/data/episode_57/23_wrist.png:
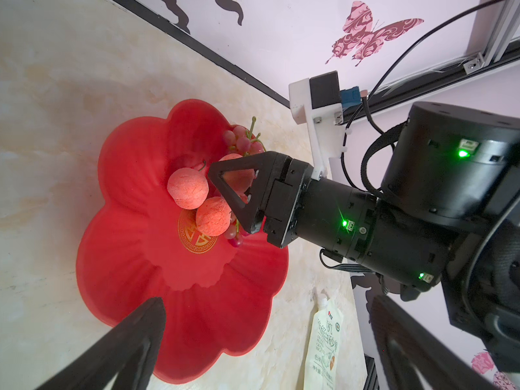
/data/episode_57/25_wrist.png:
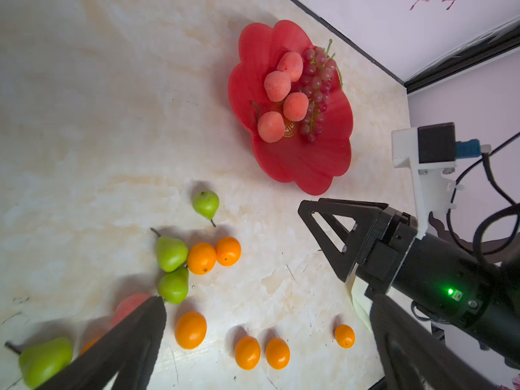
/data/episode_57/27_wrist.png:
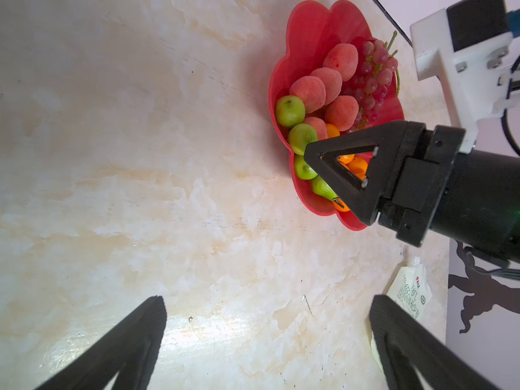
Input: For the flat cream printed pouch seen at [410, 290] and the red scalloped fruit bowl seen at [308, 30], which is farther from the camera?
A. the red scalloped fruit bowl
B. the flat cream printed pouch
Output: B
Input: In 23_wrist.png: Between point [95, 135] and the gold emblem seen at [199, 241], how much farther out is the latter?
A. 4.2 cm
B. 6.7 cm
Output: B
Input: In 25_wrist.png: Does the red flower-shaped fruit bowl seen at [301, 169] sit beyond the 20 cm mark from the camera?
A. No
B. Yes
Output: B
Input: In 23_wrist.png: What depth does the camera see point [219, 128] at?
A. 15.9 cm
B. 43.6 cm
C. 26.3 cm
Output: C
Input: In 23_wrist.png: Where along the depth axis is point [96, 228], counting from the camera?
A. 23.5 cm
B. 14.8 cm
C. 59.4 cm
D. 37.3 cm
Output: B
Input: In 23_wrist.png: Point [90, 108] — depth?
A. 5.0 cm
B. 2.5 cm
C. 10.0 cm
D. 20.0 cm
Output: D
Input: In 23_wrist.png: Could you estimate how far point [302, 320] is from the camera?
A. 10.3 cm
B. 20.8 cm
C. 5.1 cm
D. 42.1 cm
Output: D
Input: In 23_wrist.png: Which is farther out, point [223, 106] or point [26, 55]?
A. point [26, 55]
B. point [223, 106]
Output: B
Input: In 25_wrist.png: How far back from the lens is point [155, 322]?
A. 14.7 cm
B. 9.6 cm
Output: B
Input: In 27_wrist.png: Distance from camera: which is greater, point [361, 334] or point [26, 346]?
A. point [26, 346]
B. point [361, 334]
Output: B
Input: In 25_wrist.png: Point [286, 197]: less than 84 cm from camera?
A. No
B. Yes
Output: B
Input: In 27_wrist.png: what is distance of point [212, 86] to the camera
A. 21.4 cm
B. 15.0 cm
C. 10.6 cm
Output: A
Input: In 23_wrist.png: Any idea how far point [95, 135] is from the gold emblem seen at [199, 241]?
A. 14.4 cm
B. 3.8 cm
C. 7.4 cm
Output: A
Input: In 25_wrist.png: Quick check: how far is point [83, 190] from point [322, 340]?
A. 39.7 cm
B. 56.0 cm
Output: A
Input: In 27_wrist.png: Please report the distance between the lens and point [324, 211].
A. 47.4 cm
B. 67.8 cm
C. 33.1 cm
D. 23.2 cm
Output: D
